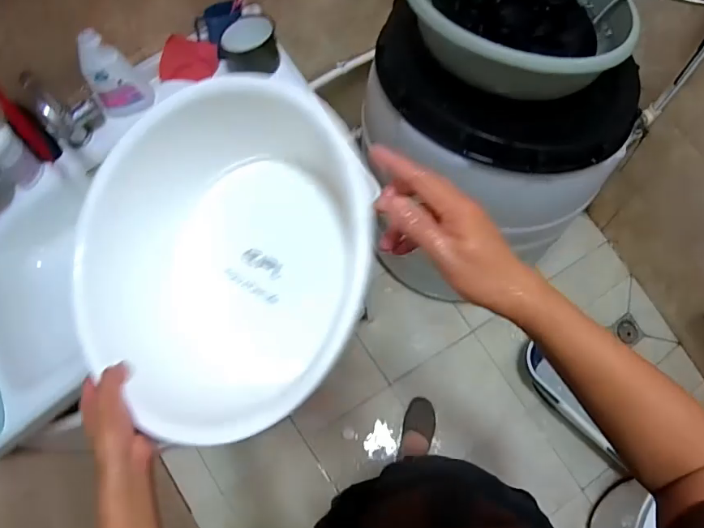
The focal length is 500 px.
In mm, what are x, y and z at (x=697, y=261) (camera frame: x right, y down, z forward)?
(963, -34, 1161)

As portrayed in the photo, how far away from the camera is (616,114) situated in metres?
0.786

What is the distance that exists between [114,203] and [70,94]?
0.378 m

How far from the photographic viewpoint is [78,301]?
49.9 centimetres

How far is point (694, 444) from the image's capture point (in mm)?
284

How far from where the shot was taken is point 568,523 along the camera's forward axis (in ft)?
3.982

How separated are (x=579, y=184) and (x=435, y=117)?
33.5 cm

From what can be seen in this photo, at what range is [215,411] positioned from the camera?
0.452 m

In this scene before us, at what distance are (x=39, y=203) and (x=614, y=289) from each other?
63.70 inches

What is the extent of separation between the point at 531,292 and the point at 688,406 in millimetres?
155

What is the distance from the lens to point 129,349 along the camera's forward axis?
505 millimetres

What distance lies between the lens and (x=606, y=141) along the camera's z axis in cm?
76.8

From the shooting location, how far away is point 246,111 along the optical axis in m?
0.560

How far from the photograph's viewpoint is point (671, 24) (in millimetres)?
925

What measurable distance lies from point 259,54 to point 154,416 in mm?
647

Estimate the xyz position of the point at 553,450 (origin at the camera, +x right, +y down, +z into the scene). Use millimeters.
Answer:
(570, 531, 1267)

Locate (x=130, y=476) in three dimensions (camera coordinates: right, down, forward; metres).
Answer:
(-0.208, 0.182, 0.390)
